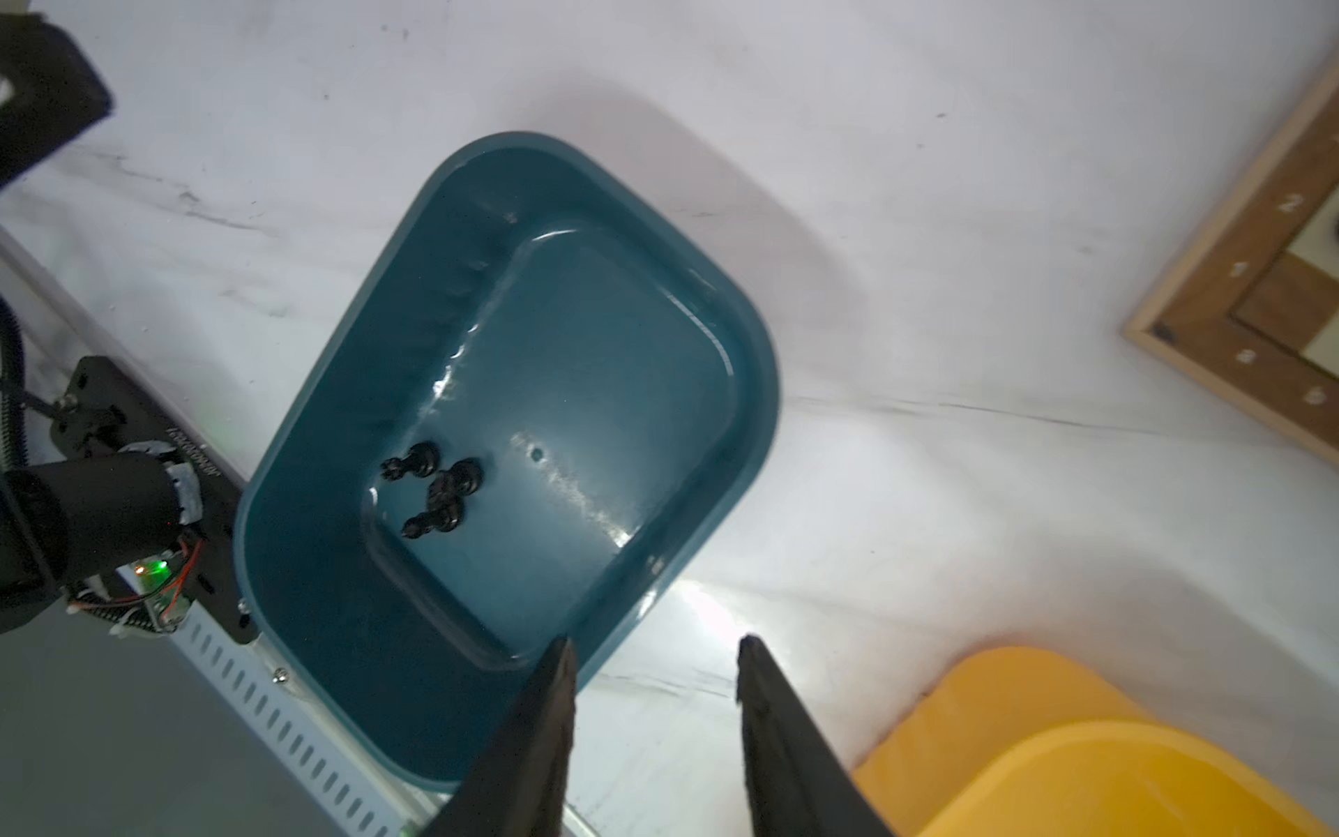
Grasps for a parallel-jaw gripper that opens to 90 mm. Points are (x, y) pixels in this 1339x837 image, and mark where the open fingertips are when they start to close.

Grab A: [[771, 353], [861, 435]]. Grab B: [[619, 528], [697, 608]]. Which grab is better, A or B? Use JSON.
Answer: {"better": "B", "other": "finger_hits_object"}

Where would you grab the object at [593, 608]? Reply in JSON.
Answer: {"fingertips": [[620, 529], [679, 598]]}

